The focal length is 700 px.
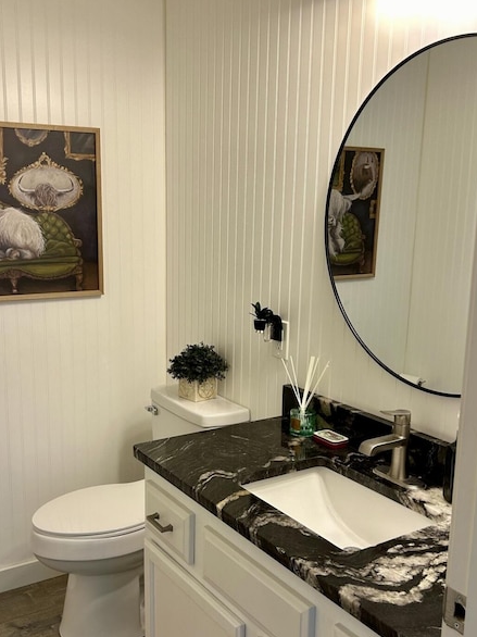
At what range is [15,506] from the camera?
9.20ft

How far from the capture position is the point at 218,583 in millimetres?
1669

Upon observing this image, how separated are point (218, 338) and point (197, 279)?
27 centimetres

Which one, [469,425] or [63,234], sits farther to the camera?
[63,234]

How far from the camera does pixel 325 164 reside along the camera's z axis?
84.2 inches

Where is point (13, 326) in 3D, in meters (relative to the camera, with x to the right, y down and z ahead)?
(-0.86, 0.03, 2.69)

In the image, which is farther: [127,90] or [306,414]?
[127,90]

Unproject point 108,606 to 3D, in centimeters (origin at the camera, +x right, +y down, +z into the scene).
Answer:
(-46, 102, 246)

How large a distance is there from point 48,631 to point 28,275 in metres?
1.32

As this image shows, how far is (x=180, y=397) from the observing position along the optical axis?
2672 mm

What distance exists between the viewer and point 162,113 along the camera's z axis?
2.91 m

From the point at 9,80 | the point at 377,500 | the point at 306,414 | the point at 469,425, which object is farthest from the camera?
the point at 9,80

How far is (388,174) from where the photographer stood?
1928 millimetres

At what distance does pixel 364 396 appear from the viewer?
6.82 ft

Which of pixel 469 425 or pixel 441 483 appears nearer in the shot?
pixel 469 425

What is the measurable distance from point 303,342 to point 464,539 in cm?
142

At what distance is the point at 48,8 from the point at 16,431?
5.24ft

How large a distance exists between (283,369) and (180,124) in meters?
1.10

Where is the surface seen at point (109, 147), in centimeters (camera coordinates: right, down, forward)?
(-51, -68, 279)

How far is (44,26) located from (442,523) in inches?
85.4

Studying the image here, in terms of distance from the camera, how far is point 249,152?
2.45 m

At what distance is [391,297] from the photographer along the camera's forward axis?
1.94 m

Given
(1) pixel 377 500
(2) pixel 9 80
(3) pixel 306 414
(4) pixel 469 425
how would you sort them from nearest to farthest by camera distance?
1. (4) pixel 469 425
2. (1) pixel 377 500
3. (3) pixel 306 414
4. (2) pixel 9 80
